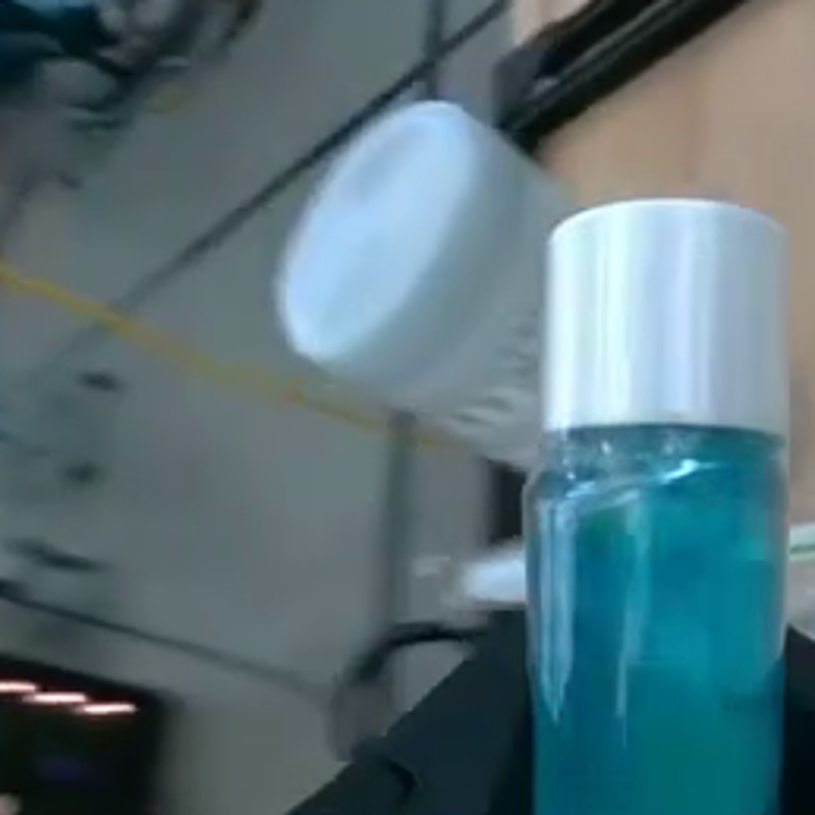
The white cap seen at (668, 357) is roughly 20 millimeters across.
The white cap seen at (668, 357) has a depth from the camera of 82 millimeters.
